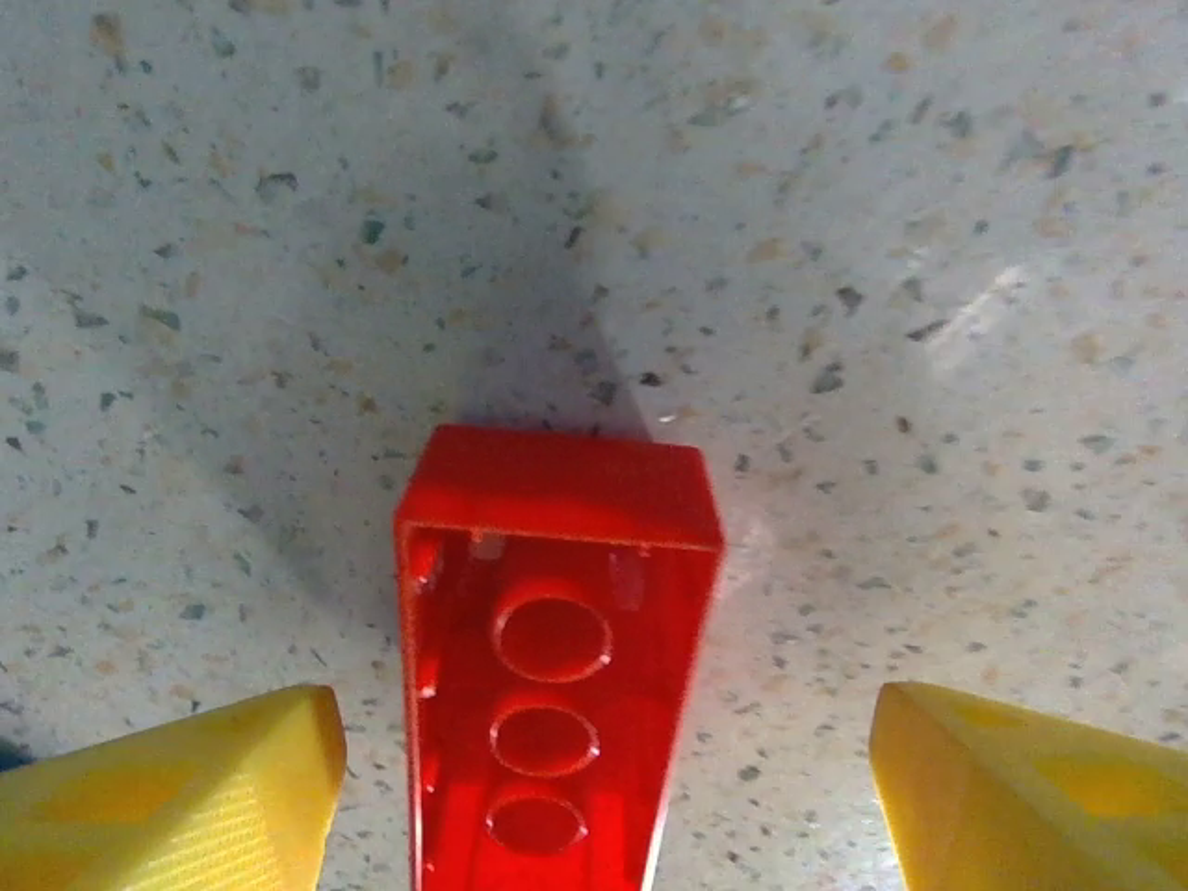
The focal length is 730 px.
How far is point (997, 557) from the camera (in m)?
0.099
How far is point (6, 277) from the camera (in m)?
0.081
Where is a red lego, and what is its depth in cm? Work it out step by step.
Pixel: (557, 669)
Edges: (403, 658), (695, 658)
Size in pixels = 695 - 403 = 292 px
Physical size: about 3.1 cm
Depth = focal length * physical size / size in pixels = 730 * 3.1 / 292 = 7.8 cm
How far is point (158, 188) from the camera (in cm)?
7.6
